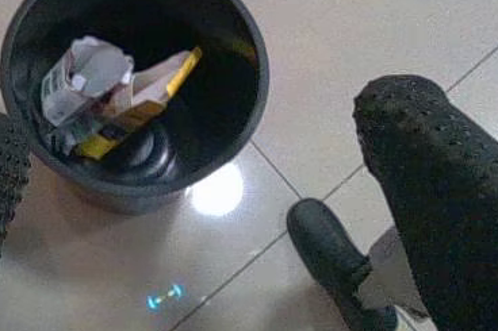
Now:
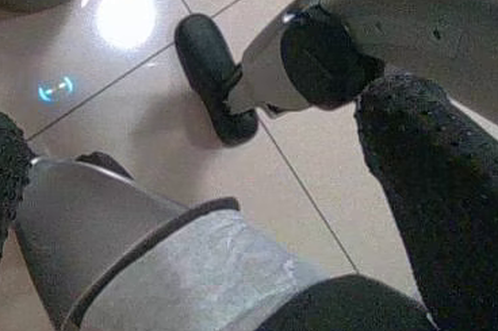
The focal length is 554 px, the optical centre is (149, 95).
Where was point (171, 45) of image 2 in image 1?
[284, 234]
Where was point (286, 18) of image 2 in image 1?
hidden
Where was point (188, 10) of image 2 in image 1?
[297, 195]
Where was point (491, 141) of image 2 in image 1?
on the gripper
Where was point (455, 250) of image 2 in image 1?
on the gripper
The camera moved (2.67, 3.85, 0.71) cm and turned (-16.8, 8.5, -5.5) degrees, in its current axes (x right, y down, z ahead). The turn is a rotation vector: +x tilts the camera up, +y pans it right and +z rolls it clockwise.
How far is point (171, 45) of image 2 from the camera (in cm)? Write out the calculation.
Same point in image 1: (284, 234)
Lens distortion: small
With the camera's turn undone = (284, 234) rotated by (16.8, -8.5, 5.5) degrees = (191, 75)
Disparity in y = 75 − 45 = 30 px
Pixels from centre = 75 − 95 = -20 px
Depth = (focal length × move down − pixels from centre × move ahead) ÷ disparity = (554 × 3.85 − (-20) × 0.71) ÷ 30 = (2132.9 − (-14.2)) ÷ 30 = 2147.1 ÷ 30 = 71.6 cm
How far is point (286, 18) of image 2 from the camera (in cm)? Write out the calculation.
Same point in image 1: hidden, so can't triangulate
Depth by eye ≈ 42.3 cm
